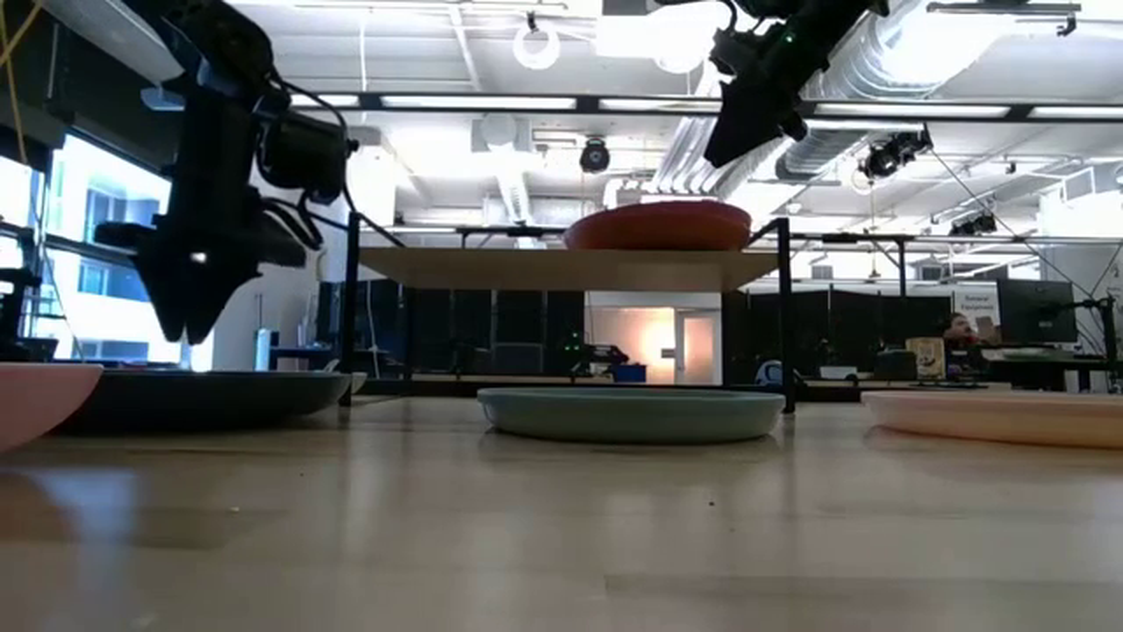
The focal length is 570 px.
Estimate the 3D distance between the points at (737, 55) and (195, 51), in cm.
47.2
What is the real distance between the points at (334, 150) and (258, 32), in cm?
11.1
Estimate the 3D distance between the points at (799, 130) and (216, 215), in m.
0.590
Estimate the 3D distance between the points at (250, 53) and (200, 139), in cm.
8.5
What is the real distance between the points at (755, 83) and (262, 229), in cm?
45.1
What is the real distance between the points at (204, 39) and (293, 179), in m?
0.126
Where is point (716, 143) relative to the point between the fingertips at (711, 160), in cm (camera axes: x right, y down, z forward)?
0.0, -1.3, -2.1
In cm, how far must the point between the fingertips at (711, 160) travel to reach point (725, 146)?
2.9
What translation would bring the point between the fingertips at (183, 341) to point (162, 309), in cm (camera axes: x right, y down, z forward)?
-1.3, -2.7, -0.8
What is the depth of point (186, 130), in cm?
47.6
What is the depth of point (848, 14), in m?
0.556
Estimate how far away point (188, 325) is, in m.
0.475
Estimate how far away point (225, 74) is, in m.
0.481
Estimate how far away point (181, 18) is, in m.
0.466
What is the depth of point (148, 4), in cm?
46.2
